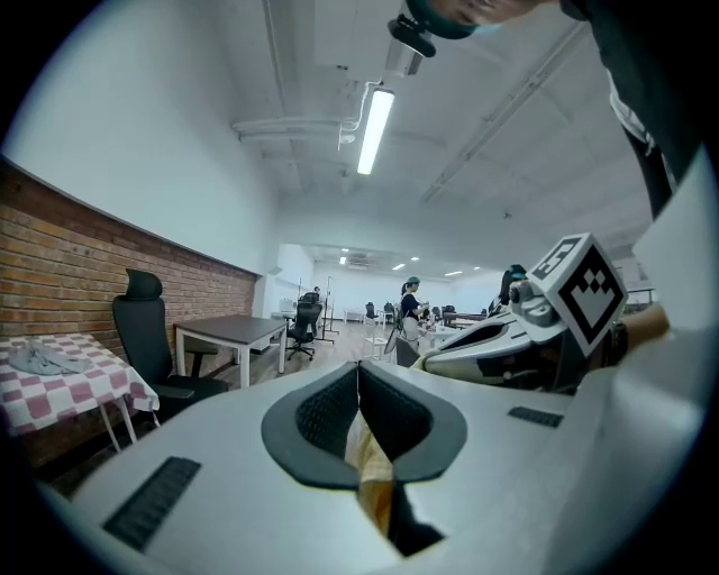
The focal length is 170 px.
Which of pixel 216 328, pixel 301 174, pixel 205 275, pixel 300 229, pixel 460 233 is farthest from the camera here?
pixel 460 233

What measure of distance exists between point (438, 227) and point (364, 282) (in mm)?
2725

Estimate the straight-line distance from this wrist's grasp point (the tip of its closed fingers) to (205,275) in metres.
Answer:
2.08

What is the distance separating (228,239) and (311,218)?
1677 mm

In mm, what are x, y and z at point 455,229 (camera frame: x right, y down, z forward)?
(2227, -1154, 3357)

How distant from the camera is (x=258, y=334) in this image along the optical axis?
4.619 ft

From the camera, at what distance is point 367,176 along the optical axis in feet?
9.18

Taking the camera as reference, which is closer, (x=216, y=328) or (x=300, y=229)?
(x=216, y=328)

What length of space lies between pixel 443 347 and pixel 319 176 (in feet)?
11.00

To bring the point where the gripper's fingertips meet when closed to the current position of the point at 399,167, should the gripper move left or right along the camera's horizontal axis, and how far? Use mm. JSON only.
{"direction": "right", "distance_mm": 741}

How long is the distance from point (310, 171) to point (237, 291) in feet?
7.57

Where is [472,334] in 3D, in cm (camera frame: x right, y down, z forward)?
(13.1, 5.9, 16.3)

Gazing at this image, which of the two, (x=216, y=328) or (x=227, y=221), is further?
(x=227, y=221)

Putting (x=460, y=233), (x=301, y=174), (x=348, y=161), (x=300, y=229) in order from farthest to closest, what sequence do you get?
(x=460, y=233) > (x=300, y=229) > (x=301, y=174) > (x=348, y=161)

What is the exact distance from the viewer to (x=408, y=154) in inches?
86.57

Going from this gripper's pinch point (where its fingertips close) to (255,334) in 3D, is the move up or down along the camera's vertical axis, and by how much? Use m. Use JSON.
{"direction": "down", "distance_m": 0.426}

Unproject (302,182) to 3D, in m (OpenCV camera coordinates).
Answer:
(-0.940, -1.777, 2.712)

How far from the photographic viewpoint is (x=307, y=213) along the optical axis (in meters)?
3.01

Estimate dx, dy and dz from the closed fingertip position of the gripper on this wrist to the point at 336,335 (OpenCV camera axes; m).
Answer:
(-0.583, 1.590, 4.893)

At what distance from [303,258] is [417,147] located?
419.9 centimetres

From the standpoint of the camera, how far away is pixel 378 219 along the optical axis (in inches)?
124.60

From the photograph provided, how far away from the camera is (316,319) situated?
9.710ft

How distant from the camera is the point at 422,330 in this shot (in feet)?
8.06

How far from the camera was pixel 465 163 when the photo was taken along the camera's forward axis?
1.99 meters

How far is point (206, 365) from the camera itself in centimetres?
144.0

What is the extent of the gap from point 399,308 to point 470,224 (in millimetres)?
2784

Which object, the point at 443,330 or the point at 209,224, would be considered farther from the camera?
the point at 443,330
